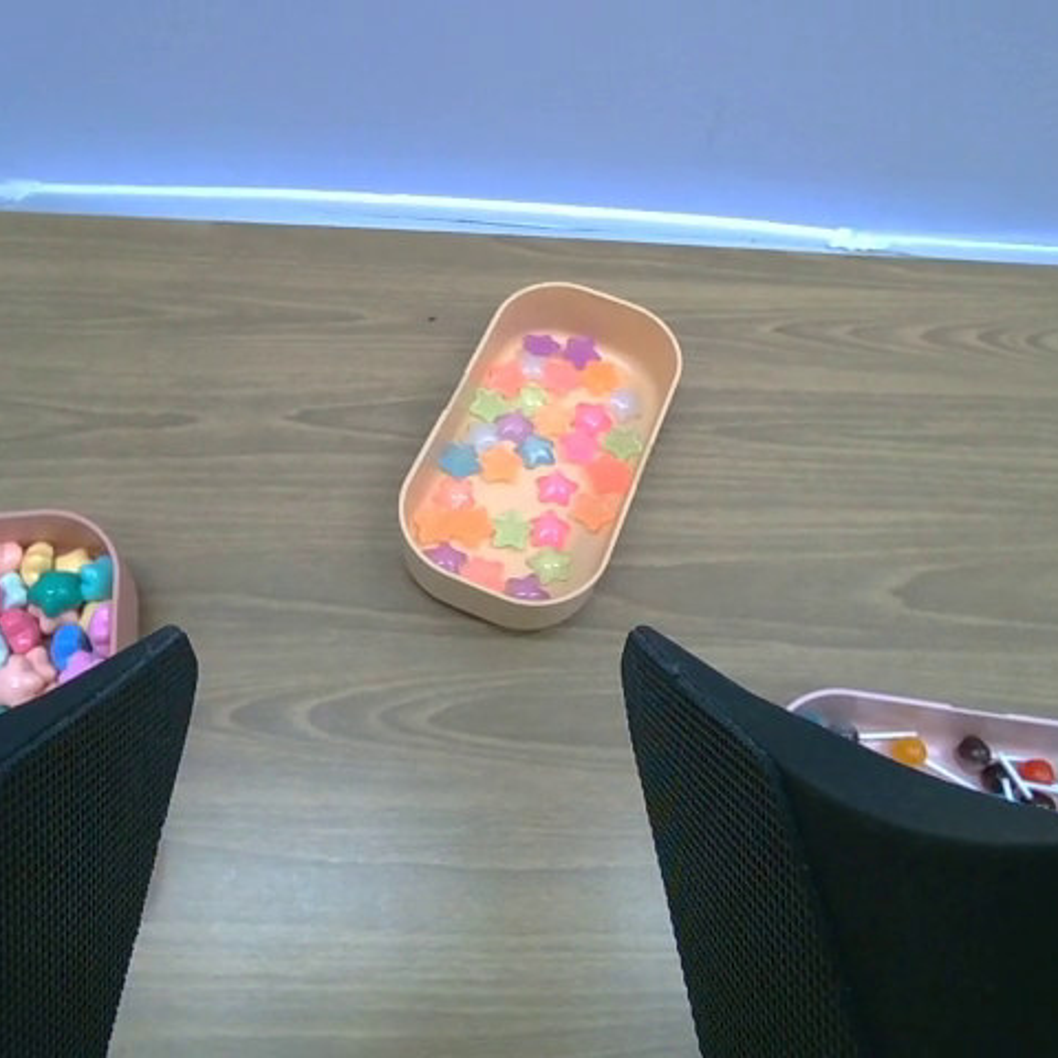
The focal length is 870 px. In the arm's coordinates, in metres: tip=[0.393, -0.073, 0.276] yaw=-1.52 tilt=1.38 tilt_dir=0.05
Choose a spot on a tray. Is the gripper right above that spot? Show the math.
Tray: pixel (519, 486)
Going straight down, the gripper lands at: (398, 866)
Gap right in the picture ≈ 0.059 m
Gap up in the picture ≈ 0.188 m
Picture right, in the arm's axes = (cos(yaw), sin(yaw)) = (cos(-1.52), sin(-1.52)) = (0.051, -0.999)
Picture up, in the arm's axes = (-sin(yaw), cos(yaw)) = (0.999, 0.051)
Move = gap right · picture right + gap up · picture up = 0.059 · (0.051, -0.999) + 0.188 · (0.999, 0.051) = (0.191, -0.049) m
New position = tip + move = (0.393, -0.073) + (0.191, -0.049) = (0.584, -0.122) m
Length of the move = √(0.191² + (-0.049)²) = 0.197 m
Lined up (within 0.02 m)? 0.197 ≥ 0.02, so no
